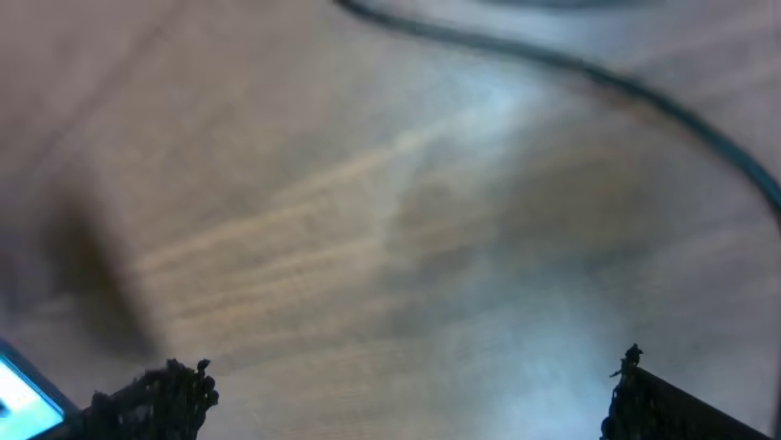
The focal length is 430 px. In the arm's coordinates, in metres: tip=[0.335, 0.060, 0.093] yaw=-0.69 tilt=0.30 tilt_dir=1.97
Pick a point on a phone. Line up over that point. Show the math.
Phone: at (34, 409)
Spot straight below the gripper: (473, 247)
Offset right in the image ≈ -0.202 m
Offset up in the image ≈ -0.082 m
Image right, in the arm's axes = (cos(yaw), sin(yaw)) = (cos(-0.69), sin(-0.69)) = (0.771, -0.637)
Image up, in the arm's axes = (-sin(yaw), cos(yaw)) = (0.637, 0.771)
Move = offset right × image right + offset up × image up = -0.202 × (0.771, -0.637) + (-0.082) × (0.637, 0.771) = (-0.208, 0.065) m
Goal = tip + move = (0.335, 0.060) + (-0.208, 0.065) = (0.127, 0.125) m
Length of the move = √((-0.208)² + 0.065²) = 0.218 m
Lined up to begin with (within 0.02 m)? 0.218 ≥ 0.02, so no
